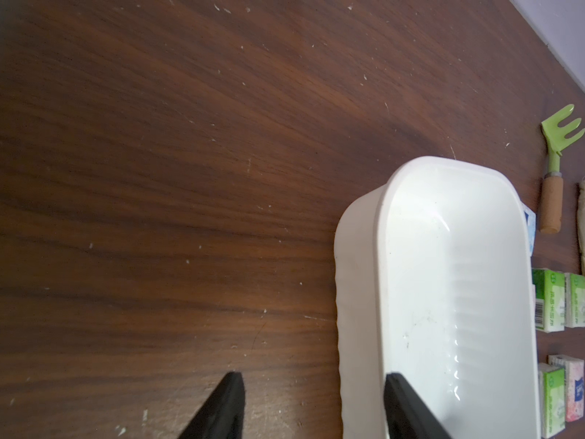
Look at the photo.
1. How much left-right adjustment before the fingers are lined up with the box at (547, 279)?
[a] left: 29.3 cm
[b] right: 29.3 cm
[b] right: 29.3 cm
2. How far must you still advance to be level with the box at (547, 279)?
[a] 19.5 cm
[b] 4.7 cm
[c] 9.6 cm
[a] 19.5 cm
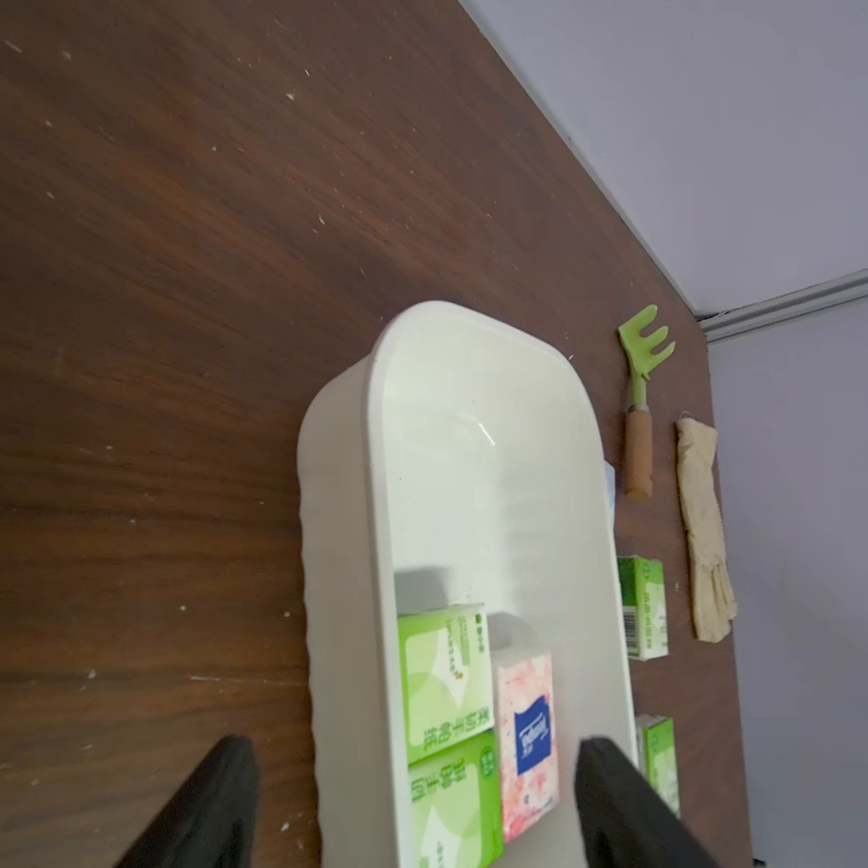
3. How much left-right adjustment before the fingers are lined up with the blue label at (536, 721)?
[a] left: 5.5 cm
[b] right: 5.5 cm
[b] right: 5.5 cm
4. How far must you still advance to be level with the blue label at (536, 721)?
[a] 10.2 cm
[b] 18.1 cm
[a] 10.2 cm
